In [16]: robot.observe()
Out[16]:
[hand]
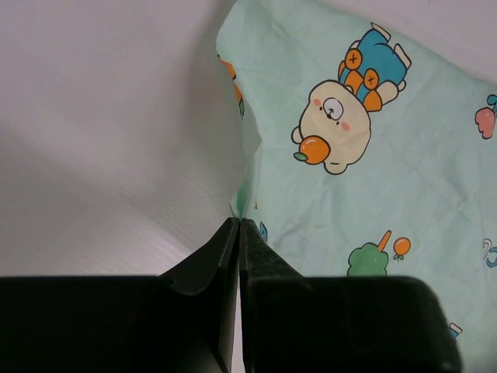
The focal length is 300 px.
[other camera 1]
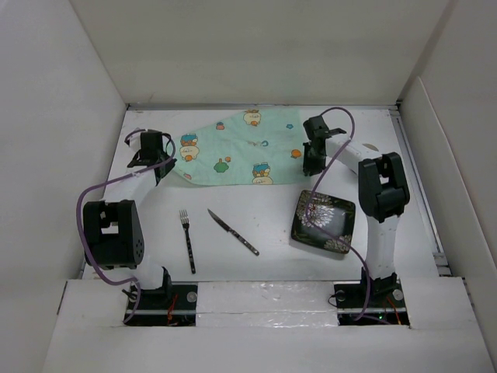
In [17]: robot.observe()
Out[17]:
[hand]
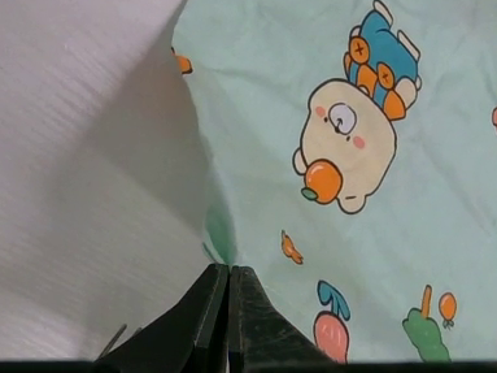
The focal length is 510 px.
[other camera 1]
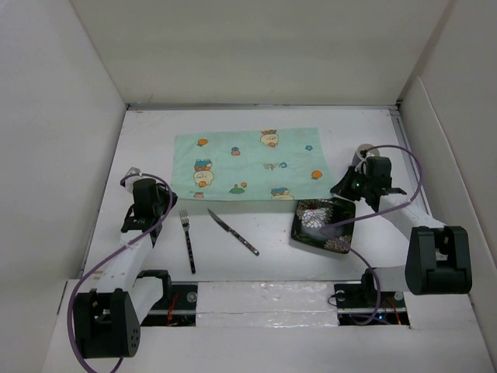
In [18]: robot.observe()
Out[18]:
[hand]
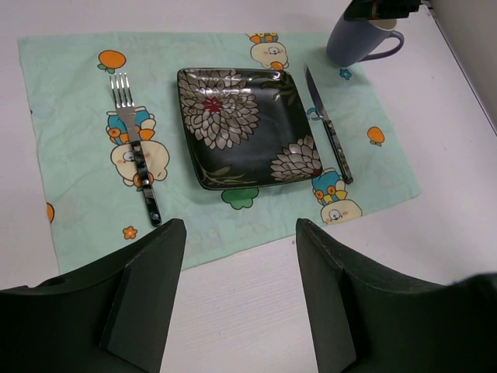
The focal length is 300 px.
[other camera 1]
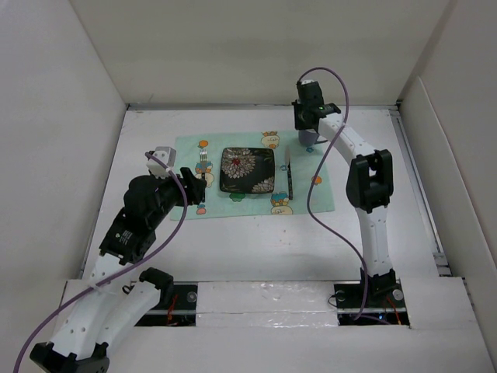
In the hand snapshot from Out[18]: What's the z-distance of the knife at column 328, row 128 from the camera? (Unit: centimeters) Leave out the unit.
51.0

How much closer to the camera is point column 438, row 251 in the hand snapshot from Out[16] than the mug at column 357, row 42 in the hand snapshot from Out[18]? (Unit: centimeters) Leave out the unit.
18.2

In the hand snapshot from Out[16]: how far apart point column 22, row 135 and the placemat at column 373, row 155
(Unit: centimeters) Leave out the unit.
25.1

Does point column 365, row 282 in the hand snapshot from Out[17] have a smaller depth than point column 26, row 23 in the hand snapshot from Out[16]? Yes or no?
no

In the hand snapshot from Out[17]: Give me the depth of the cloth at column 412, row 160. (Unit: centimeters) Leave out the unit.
31.1

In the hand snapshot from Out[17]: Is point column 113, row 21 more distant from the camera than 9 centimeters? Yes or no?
yes

